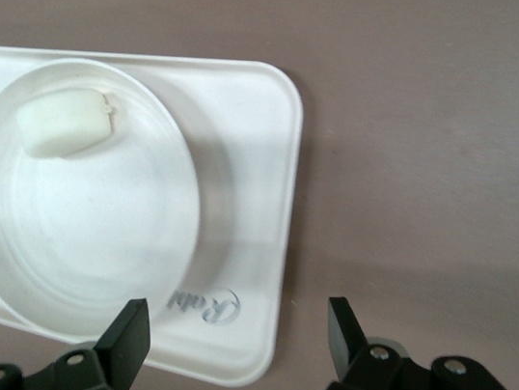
Across the image, toward the tray at (265, 232), which way does the bun need to go? Left or right?
right

To get the plate at (78, 232) over to the tray at (265, 232), would it have to go right or left in the image?
right

Which direction in the image, down or up, should the bun be moved toward the plate at (78, 232)?
down

In terms of width, is the bun smaller than 1 in? Yes or no?
no

Answer up or down. In the frame, which way is the tray at (265, 232) from the bun?
down

